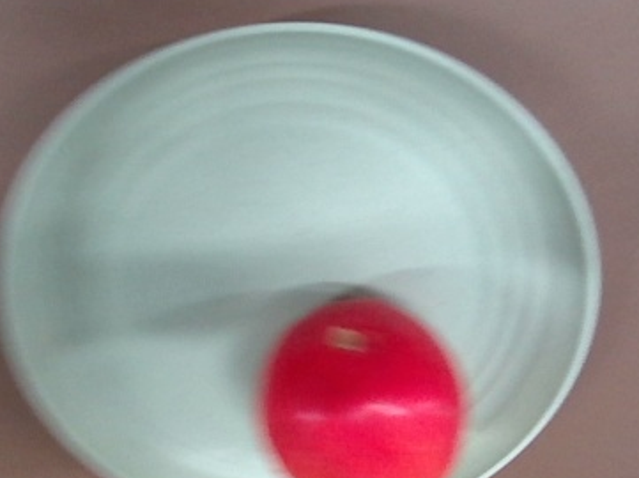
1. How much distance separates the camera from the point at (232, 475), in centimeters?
30.0 cm
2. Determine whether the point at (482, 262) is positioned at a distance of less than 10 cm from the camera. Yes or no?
no
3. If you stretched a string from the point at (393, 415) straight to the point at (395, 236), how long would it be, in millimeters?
69 mm
